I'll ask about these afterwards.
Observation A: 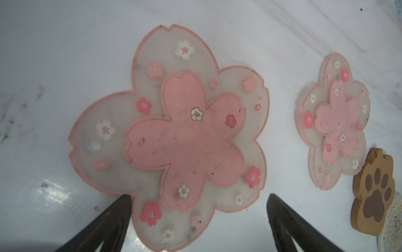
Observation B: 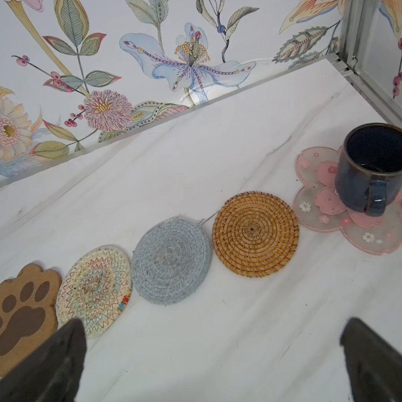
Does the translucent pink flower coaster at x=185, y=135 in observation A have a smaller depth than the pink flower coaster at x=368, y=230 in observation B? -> yes
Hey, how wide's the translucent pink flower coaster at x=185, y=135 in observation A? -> 14.5 cm
